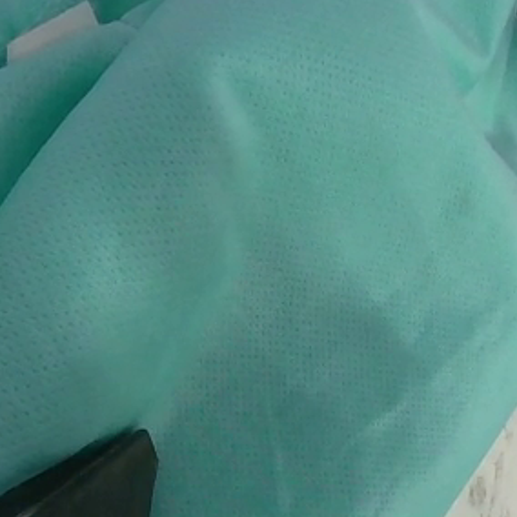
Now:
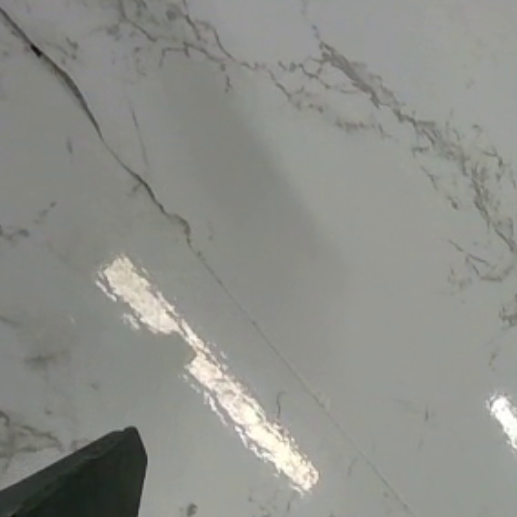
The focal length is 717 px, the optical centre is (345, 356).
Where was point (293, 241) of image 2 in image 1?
hidden
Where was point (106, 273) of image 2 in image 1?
hidden
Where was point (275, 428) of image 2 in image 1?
out of view
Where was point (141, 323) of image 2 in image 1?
hidden
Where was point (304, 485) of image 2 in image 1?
out of view
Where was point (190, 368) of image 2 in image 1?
out of view
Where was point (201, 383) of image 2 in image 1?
out of view
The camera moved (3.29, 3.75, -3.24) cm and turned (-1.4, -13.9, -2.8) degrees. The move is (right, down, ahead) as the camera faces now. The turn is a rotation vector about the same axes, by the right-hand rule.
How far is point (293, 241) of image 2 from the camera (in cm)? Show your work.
In image 1: hidden, so can't triangulate
Depth by eye ≈ 22.2 cm
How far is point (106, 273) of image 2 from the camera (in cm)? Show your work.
In image 1: hidden, so can't triangulate
Depth by eye ≈ 19.0 cm
